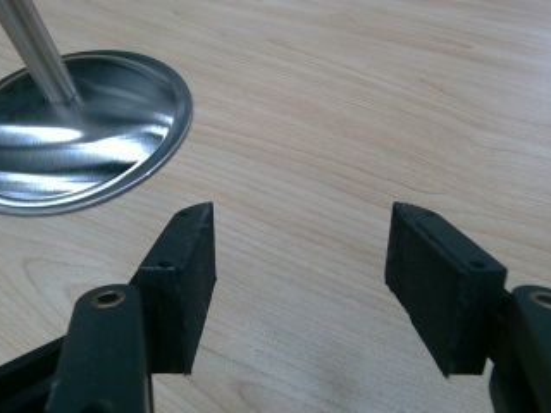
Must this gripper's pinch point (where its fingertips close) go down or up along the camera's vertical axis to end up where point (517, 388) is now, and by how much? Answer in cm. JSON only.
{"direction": "down", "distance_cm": 2.5}

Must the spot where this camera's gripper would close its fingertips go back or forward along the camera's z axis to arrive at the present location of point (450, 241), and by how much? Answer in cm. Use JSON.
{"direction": "back", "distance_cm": 3.2}

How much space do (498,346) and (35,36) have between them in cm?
23.5

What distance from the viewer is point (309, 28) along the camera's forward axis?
29.5 centimetres

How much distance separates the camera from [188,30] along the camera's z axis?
0.294m

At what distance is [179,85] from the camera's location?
0.248 metres

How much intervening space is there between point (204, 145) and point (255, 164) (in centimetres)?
3.4

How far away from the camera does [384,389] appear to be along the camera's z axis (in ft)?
0.472

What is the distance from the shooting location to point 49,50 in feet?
0.656

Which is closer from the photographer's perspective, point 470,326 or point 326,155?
point 470,326

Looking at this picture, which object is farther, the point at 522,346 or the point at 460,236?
the point at 460,236

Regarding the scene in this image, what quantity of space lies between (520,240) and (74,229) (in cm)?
22.0

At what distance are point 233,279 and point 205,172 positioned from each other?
67 millimetres

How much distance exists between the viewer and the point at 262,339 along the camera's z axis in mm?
155

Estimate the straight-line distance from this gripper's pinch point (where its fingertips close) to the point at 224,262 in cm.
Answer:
7.3

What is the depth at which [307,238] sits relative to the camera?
0.601ft

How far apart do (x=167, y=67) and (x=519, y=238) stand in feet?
0.776

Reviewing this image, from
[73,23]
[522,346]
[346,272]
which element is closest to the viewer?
[522,346]

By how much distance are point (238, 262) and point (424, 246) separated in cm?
10.6

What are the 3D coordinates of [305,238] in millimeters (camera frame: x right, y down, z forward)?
(15, 16, 183)

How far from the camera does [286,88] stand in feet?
0.822

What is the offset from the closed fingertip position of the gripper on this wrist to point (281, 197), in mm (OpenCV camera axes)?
(-4, -11, 86)

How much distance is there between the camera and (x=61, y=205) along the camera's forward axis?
192 millimetres

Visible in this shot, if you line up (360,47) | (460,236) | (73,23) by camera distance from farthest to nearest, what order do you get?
(73,23) → (360,47) → (460,236)

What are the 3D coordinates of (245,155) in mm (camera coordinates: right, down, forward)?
(-17, -29, 215)

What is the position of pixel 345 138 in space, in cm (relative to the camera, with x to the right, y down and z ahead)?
(4.1, -4.0, 22.3)

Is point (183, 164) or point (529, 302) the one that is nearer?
point (529, 302)
